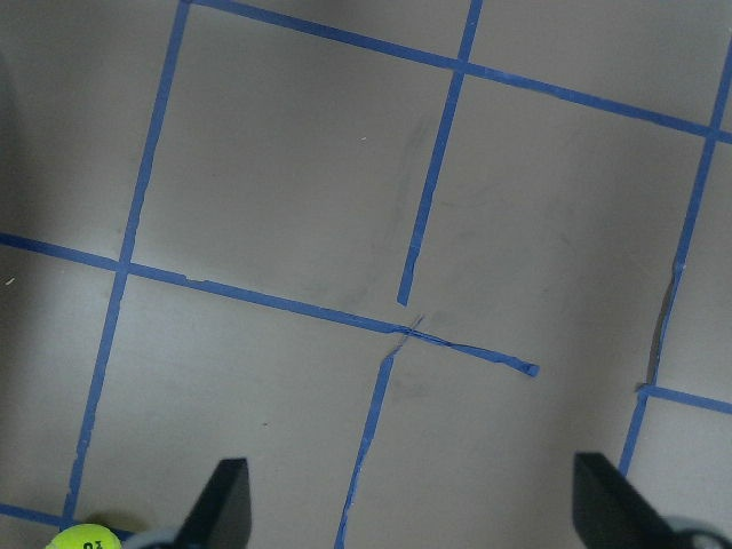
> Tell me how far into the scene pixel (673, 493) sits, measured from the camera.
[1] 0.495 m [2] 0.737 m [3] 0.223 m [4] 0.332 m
1
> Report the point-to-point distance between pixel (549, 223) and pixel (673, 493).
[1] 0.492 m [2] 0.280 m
2
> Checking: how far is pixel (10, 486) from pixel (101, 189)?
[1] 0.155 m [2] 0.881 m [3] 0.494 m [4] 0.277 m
4
